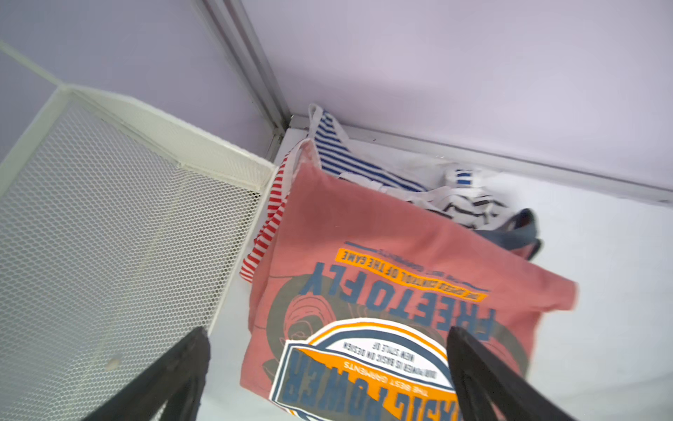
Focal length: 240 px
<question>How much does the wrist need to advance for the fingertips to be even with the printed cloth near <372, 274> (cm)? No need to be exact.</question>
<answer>8</answer>
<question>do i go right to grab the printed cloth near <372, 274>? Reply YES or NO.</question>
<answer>YES</answer>
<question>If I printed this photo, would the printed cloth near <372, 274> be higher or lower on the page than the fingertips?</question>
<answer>higher</answer>
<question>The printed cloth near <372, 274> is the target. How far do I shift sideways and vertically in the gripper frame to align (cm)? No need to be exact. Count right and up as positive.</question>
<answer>3, -4</answer>
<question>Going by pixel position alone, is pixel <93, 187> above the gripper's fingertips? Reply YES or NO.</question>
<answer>YES</answer>
